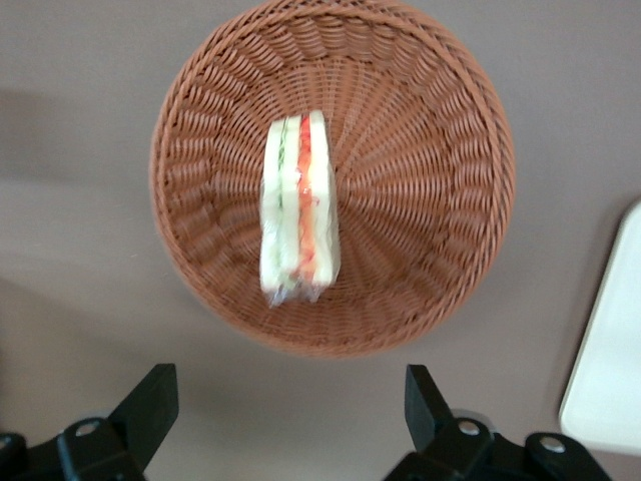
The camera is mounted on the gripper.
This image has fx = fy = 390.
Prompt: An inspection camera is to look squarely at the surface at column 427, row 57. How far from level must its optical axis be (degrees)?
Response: Around 27°.

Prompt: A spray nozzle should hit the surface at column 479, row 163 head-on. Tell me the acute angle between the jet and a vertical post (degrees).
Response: Around 62°.

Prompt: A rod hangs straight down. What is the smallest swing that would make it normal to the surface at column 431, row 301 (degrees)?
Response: Around 62°.

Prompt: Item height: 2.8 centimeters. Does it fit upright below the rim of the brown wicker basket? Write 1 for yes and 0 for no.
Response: 1

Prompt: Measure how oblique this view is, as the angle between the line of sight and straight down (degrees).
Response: Around 15°.

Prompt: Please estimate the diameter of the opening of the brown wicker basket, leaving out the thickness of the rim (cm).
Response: Around 27.5 centimeters.

